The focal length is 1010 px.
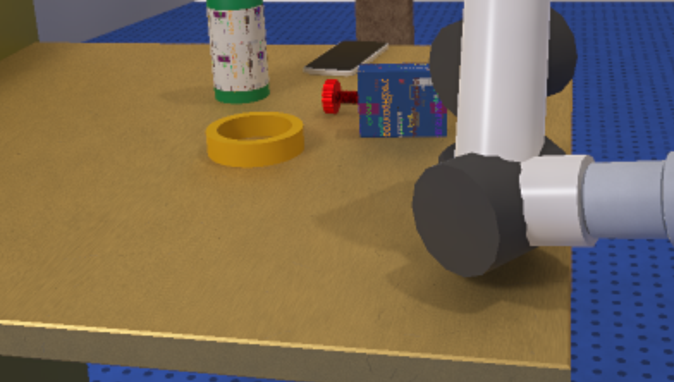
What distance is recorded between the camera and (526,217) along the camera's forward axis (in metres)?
0.712

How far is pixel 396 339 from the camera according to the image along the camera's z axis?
2.242 ft

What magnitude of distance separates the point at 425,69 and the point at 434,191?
304 mm

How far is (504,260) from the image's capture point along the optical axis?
0.727m

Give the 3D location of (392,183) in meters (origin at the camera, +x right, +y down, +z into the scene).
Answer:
(0.052, -0.008, 0.931)

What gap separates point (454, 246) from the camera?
2.415 feet

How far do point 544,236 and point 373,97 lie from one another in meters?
0.353

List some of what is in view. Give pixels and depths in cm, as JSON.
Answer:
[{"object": "box", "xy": [399, 102], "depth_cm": 102.6}, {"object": "bottle", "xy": [236, 28], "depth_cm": 113.6}, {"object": "phone", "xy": [346, 57], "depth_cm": 130.2}]

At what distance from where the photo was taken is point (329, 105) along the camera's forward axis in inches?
43.39

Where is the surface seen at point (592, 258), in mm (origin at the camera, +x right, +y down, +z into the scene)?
(673, 177, 2690)

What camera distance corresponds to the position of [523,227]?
2.341 feet

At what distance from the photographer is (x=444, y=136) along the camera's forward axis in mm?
1037

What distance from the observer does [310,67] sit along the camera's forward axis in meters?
1.266
